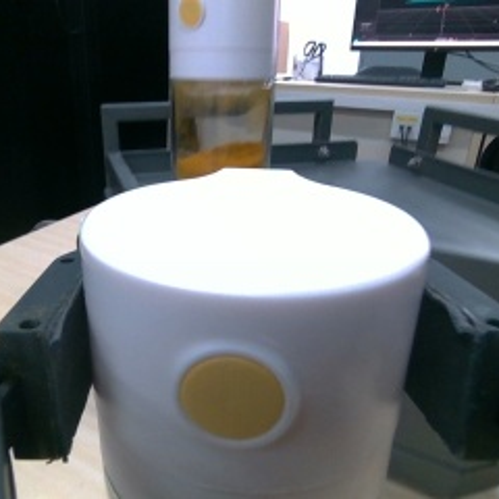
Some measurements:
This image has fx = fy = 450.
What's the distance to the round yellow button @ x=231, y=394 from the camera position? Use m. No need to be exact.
around 0.06 m
